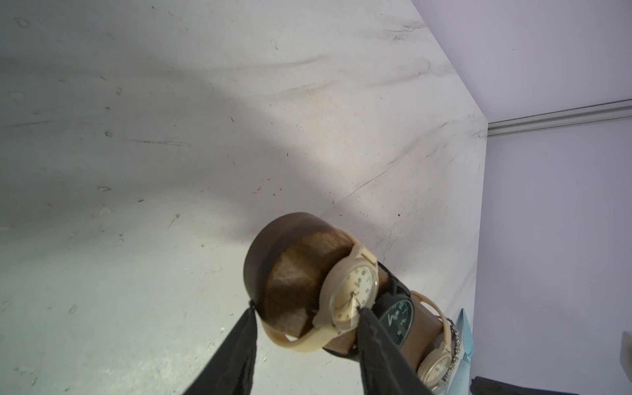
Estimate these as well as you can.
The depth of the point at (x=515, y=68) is 43.6 cm.
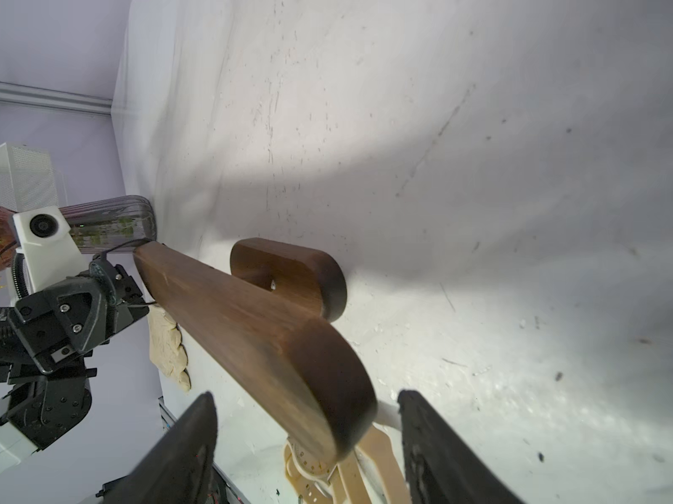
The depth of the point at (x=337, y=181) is 17.9 cm.
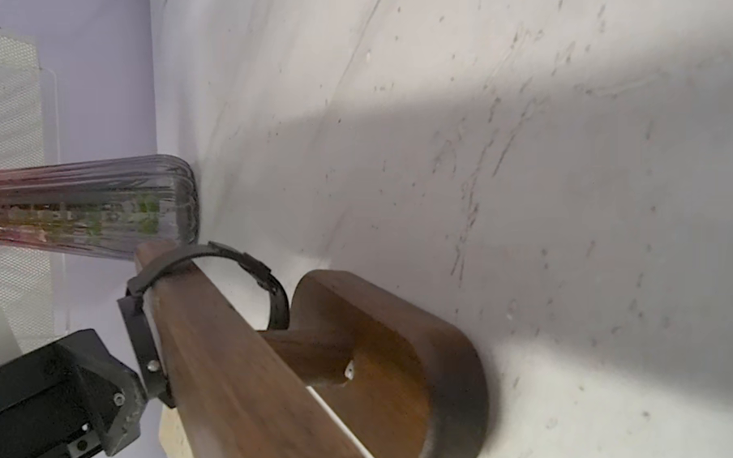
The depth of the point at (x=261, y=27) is 35.8 cm.
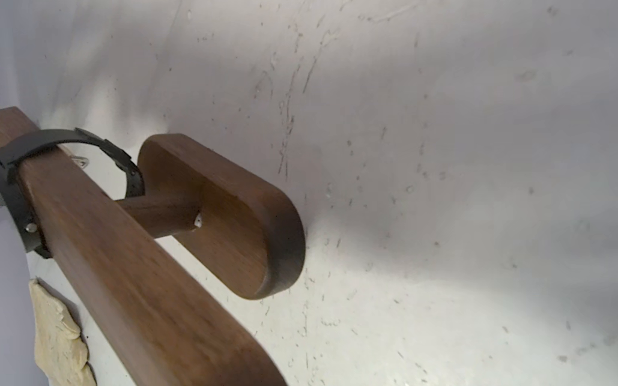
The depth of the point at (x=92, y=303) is 12.1 cm.
